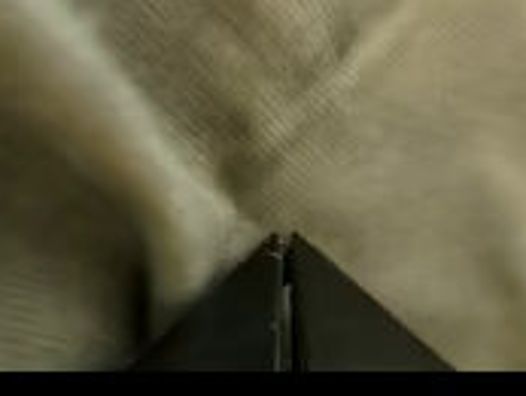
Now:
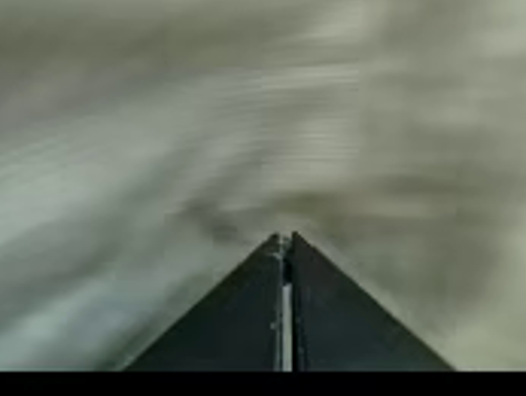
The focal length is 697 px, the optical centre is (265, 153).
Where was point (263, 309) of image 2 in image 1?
on the gripper
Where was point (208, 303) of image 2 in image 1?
on the gripper
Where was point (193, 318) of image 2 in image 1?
on the gripper
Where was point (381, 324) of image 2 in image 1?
on the gripper
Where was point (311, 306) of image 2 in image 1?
on the gripper
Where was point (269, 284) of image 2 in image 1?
on the gripper
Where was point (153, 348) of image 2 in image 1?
on the gripper
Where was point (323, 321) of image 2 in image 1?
on the gripper
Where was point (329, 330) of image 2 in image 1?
on the gripper
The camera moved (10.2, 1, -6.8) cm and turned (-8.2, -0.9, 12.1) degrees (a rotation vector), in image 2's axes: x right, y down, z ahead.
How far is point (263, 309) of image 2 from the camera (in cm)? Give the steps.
In image 1: it moves with the camera, so can't triangulate
Estimated depth ≈ 12.4 cm
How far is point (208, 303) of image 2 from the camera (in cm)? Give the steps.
In image 1: it moves with the camera, so can't triangulate
Estimated depth ≈ 12.4 cm
